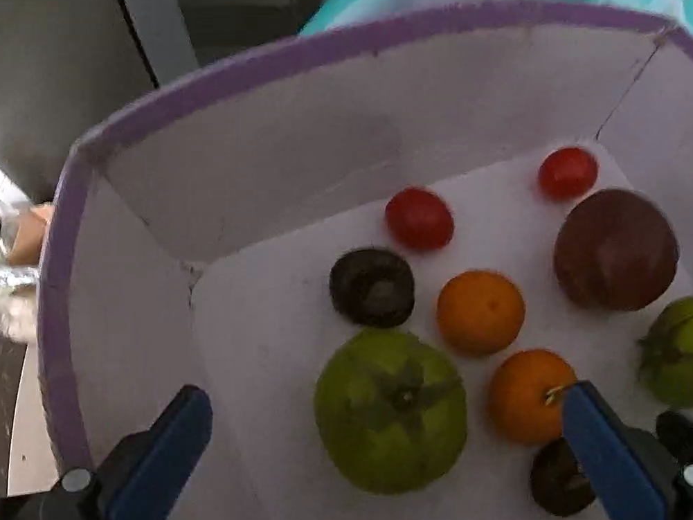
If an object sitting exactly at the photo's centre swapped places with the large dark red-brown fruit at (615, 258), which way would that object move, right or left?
right
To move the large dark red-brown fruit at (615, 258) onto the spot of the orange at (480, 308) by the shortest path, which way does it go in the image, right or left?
left
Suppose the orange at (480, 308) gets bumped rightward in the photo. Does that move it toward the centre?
no
